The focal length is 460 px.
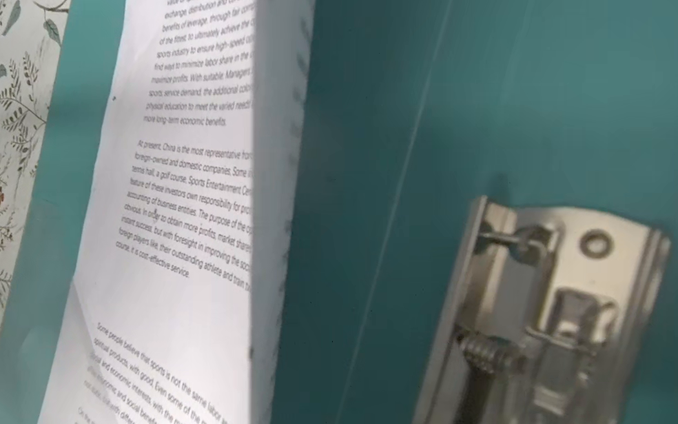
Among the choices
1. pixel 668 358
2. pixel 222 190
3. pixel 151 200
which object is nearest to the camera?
pixel 668 358

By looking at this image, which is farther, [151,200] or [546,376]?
[151,200]

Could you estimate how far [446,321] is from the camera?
0.382 ft

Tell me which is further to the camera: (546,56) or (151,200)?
(151,200)

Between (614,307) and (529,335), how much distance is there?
0.016 m

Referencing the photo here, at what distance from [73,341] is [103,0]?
6.77 inches

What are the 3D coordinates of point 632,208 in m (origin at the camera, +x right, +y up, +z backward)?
(0.057, 0.000, -0.105)

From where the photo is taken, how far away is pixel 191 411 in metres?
0.153

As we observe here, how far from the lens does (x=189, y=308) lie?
161 millimetres

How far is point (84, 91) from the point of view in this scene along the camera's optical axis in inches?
9.35

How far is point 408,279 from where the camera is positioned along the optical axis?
12.6cm

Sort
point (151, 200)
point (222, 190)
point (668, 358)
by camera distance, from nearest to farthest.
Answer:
point (668, 358) < point (222, 190) < point (151, 200)

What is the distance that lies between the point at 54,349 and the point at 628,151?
24.2 centimetres

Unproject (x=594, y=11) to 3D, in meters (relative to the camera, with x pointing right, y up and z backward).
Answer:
(0.054, 0.040, -0.116)

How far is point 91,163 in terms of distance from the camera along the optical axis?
22.0 centimetres

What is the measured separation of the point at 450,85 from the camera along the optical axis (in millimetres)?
130

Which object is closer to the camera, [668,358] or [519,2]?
[668,358]

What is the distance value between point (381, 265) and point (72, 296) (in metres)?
0.166

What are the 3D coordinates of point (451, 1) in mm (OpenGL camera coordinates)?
(28, 52, -134)

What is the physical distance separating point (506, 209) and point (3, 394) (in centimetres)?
28.0

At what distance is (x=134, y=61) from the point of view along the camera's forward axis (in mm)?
210

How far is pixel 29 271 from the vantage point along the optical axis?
0.792ft

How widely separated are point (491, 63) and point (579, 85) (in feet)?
0.066
